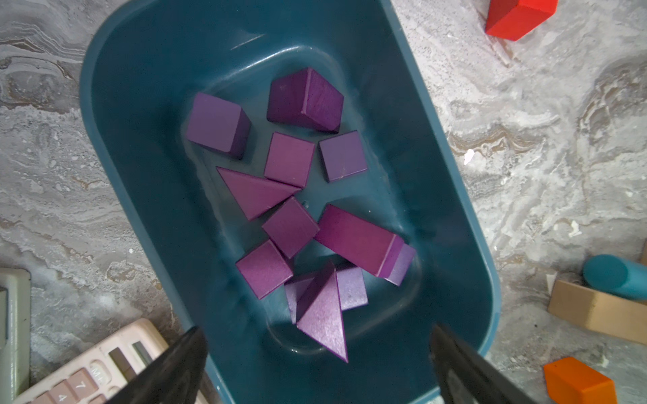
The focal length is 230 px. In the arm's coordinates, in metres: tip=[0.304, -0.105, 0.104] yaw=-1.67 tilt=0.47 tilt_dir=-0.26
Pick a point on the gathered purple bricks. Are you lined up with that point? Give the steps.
Gathered purple bricks: at (289, 159)
Where the gripper would land: (311, 288)
Gap right in the picture ≈ -0.014 m
Gap up in the picture ≈ 0.079 m
Picture right, in the arm's axes = (cos(yaw), sin(yaw)) = (cos(-1.67), sin(-1.67)) = (-0.099, -0.995)
Picture up, in the arm's axes = (-sin(yaw), cos(yaw)) = (0.995, -0.099)
Move = gap right · picture right + gap up · picture up = -0.014 · (-0.099, -0.995) + 0.079 · (0.995, -0.099) = (0.080, 0.006) m
New position = tip + move = (0.304, -0.105) + (0.080, 0.006) = (0.384, -0.099) m
Length of the move = √(0.080² + 0.006²) = 0.080 m
Lined up (within 0.02 m)? 0.080 ≥ 0.02, so no
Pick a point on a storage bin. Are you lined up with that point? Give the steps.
Storage bin: at (140, 104)
Where the gripper would land: (311, 288)
Gap right in the picture ≈ -0.102 m
Gap up in the picture ≈ 0.107 m
Picture right, in the arm's axes = (cos(yaw), sin(yaw)) = (cos(-1.67), sin(-1.67)) = (-0.099, -0.995)
Picture up, in the arm's axes = (-sin(yaw), cos(yaw)) = (0.995, -0.099)
Move = gap right · picture right + gap up · picture up = -0.102 · (-0.099, -0.995) + 0.107 · (0.995, -0.099) = (0.117, 0.091) m
New position = tip + move = (0.304, -0.105) + (0.117, 0.091) = (0.421, -0.014) m
Length of the move = √(0.117² + 0.091²) = 0.148 m
Lined up (within 0.02 m)? 0.148 ≥ 0.02, so no
